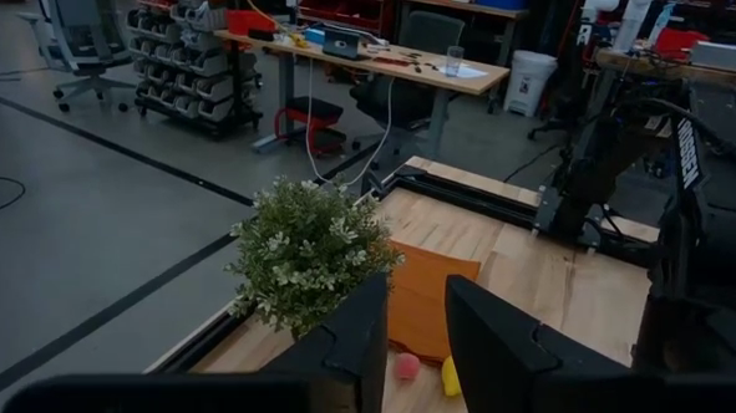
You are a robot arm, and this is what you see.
If the gripper swept sideways toward the plant, which of its sides, right or left, would the gripper reach first, as seen from the camera? -> right
Is the plant inside a full-height crop that spans from the image's left edge to the gripper? -> yes
